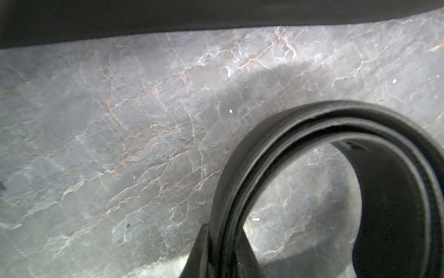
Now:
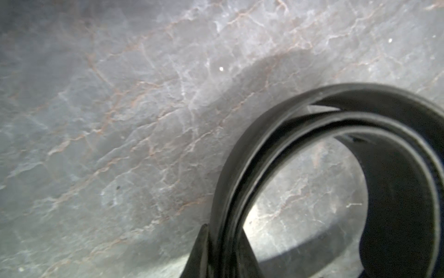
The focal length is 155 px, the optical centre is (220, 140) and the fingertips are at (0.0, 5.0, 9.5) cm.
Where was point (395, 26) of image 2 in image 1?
[400, 67]
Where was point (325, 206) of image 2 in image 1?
[328, 241]
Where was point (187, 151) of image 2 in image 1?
[196, 190]
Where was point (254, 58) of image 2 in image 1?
[263, 101]
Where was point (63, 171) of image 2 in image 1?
[77, 210]
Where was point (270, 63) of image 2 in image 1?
[277, 105]
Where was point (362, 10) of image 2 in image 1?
[367, 53]
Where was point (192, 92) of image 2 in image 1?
[202, 134]
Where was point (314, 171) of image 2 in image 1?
[318, 208]
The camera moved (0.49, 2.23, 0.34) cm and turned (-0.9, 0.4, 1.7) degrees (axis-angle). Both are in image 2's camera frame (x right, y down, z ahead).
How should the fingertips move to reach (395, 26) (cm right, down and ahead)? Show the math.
Same point in image 1: (400, 67)
Lens distortion: small
With the camera's turn undone = (400, 67) rotated by (0.9, -0.4, -1.7) degrees = (397, 59)
Parallax in y = 59 - 26 = 33 px
Pixels from centre = 59 - 140 = -81 px
Depth = (focal length * move down - pixels from centre * move ahead) / parallax = (155 * 2.23 - (-81) * 0.34) / 33 = (345.65 - (-27.54)) / 33 = 373.19 / 33 = 11.3 cm
Right of the camera ~ 12.8 cm
Down from the camera ~ -7.8 cm
Offset = (right, down, depth) - fingertips = (12.8, -7.8, 11.3) - (0.0, 5.0, 9.5) = (12.8, -12.8, 1.8) cm
Is that point where the fingertips would close? no
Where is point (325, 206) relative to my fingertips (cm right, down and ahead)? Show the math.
Same point in image 1: (328, 241)
Lens distortion: small, but non-square pixels can throw off triangulation
Depth by eye ~ 11.9 cm
Right of the camera ~ 8.1 cm
Down from the camera ~ 4.7 cm
Offset = (right, down, depth) - fingertips = (8.1, 4.7, 11.9) - (0.0, 5.0, 9.5) = (8.1, -0.3, 2.4) cm
Is that point where the fingertips would close? no
